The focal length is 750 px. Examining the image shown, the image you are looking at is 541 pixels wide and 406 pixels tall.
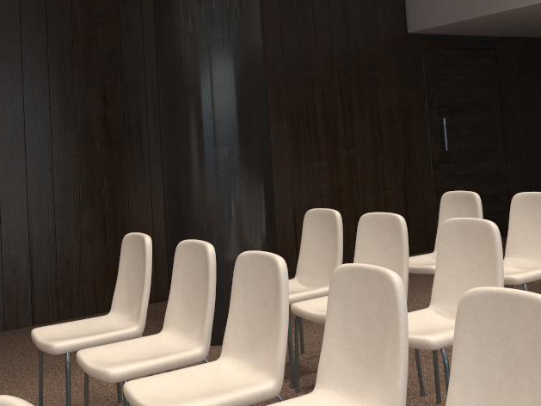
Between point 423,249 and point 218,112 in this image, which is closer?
point 218,112

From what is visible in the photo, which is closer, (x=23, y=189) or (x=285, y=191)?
(x=23, y=189)

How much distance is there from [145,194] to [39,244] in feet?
3.25

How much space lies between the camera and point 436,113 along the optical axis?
8.64 m

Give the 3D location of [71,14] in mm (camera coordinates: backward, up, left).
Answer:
(-6277, 1597, 1693)

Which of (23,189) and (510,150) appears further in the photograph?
(510,150)

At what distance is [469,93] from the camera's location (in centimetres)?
893

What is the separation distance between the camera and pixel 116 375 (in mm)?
3085

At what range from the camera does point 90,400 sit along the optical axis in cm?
430

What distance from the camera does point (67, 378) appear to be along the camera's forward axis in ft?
11.7

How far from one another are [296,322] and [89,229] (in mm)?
2885

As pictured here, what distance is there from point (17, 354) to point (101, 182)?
1.65 m

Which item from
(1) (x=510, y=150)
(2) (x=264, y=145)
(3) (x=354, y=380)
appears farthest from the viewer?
(1) (x=510, y=150)

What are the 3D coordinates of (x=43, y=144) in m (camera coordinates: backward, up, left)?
(-6.21, 0.48, 1.86)

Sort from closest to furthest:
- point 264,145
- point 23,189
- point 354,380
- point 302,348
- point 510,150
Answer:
point 354,380 → point 302,348 → point 264,145 → point 23,189 → point 510,150

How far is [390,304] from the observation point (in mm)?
2399

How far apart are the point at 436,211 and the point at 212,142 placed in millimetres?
4192

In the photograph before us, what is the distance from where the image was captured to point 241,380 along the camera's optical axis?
291cm

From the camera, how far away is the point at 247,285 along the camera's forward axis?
10.1 ft

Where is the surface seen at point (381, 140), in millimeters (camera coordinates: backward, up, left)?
(-8173, 676, -1207)

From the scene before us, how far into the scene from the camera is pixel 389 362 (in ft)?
7.88

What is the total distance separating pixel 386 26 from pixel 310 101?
1.38 metres

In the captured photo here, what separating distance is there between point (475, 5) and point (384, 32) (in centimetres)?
109
